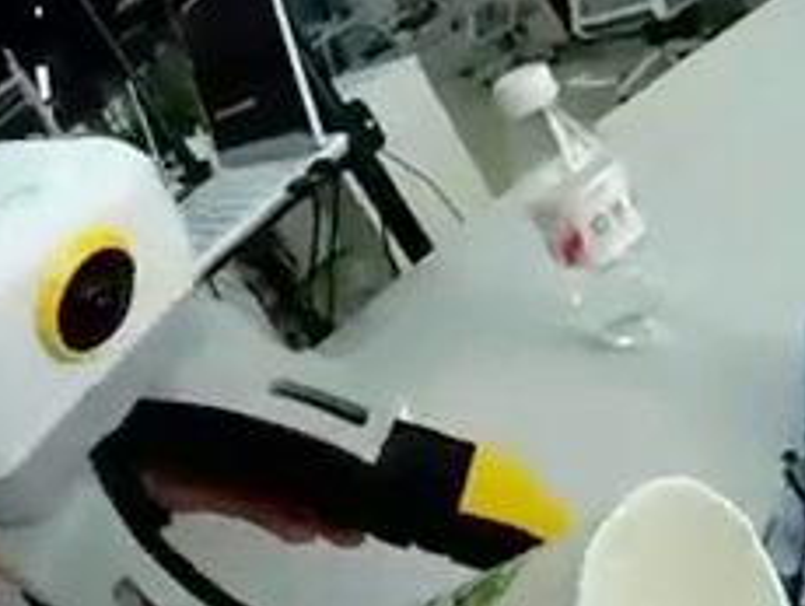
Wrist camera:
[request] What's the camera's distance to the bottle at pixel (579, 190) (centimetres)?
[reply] about 38.8cm
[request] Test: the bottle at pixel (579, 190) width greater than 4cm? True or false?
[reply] true
